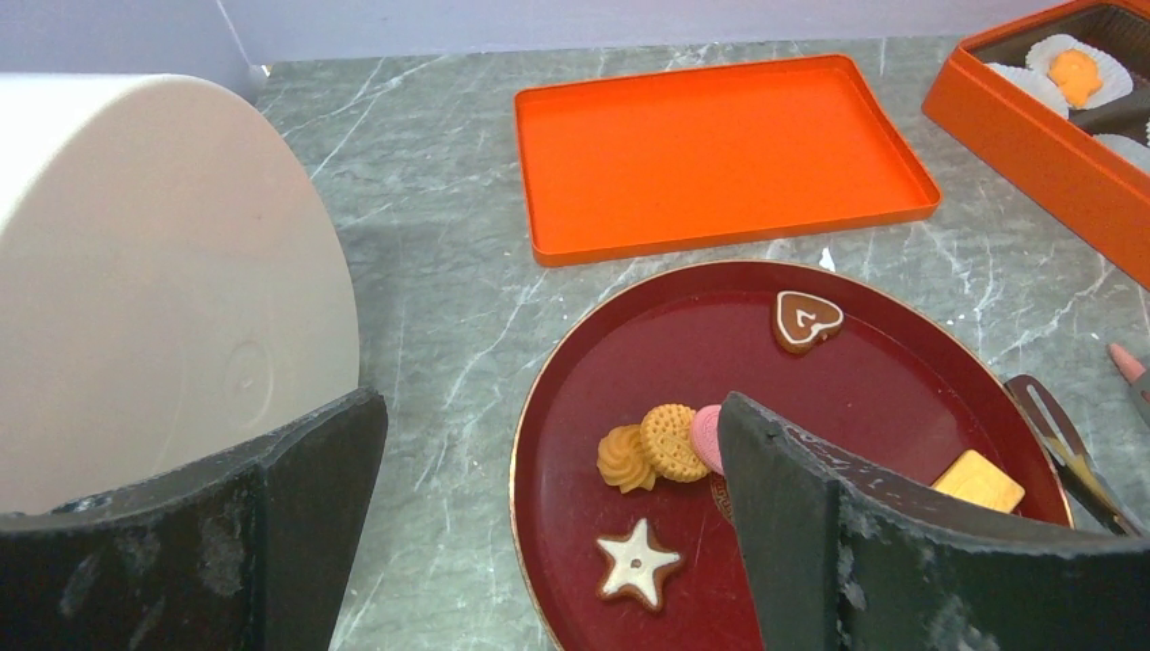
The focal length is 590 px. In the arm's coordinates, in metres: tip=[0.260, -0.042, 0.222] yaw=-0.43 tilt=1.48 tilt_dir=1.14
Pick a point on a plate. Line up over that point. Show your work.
Plate: at (893, 392)
Going straight down, the gripper lands at: (569, 573)
Offset right in the image ≈ 0.206 m
Offset up in the image ≈ 0.109 m
Image right, in the arm's axes = (cos(yaw), sin(yaw)) = (cos(-0.43), sin(-0.43)) = (0.909, -0.417)
Image up, in the arm's axes = (-sin(yaw), cos(yaw)) = (0.417, 0.909)
Move = offset right × image right + offset up × image up = 0.206 × (0.909, -0.417) + 0.109 × (0.417, 0.909) = (0.233, 0.013) m
Goal = tip + move = (0.260, -0.042) + (0.233, 0.013) = (0.493, -0.029) m
Length of the move = √(0.233² + 0.013²) = 0.233 m
Lined up before moving (within 0.02 m)? 0.233 ≥ 0.02, so no
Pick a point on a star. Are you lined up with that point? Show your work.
Star: at (640, 563)
Going straight down, the gripper lands at: (569, 573)
Offset right in the image ≈ 0.038 m
Offset up in the image ≈ 0.003 m
Image right, in the arm's axes = (cos(yaw), sin(yaw)) = (cos(-0.43), sin(-0.43)) = (0.909, -0.417)
Image up, in the arm's axes = (-sin(yaw), cos(yaw)) = (0.417, 0.909)
Move = offset right × image right + offset up × image up = 0.038 × (0.909, -0.417) + 0.003 × (0.417, 0.909) = (0.036, -0.013) m
Goal = tip + move = (0.260, -0.042) + (0.036, -0.013) = (0.296, -0.055) m
Length of the move = √(0.036² + (-0.013)²) = 0.038 m
Lined up (within 0.02 m)? 0.038 ≥ 0.02, so no
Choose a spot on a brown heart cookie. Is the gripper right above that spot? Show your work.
Brown heart cookie: at (808, 318)
Going straight down, the gripper lands at: (569, 573)
Offset right in the image ≈ 0.159 m
Offset up in the image ≈ 0.160 m
Image right, in the arm's axes = (cos(yaw), sin(yaw)) = (cos(-0.43), sin(-0.43)) = (0.909, -0.417)
Image up, in the arm's axes = (-sin(yaw), cos(yaw)) = (0.417, 0.909)
Move = offset right × image right + offset up × image up = 0.159 × (0.909, -0.417) + 0.160 × (0.417, 0.909) = (0.211, 0.079) m
Goal = tip + move = (0.260, -0.042) + (0.211, 0.079) = (0.471, 0.037) m
Length of the move = √(0.211² + 0.079²) = 0.225 m
Lined up (within 0.02 m)? 0.225 ≥ 0.02, so no
